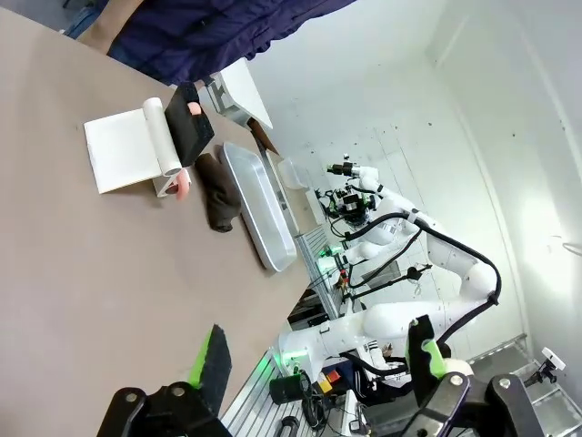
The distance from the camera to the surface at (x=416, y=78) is 3.32 meters.
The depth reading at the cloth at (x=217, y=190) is 0.66 meters.
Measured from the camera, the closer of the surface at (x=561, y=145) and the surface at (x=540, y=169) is the surface at (x=561, y=145).
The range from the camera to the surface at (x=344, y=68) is 3.17 meters.
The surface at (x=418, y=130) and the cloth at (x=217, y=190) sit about 3.34 meters from each other.
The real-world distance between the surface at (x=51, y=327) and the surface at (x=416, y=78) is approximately 3.94 meters.
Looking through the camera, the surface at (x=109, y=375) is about 0.29 meters away.
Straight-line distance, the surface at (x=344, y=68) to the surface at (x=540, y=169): 2.17 meters.
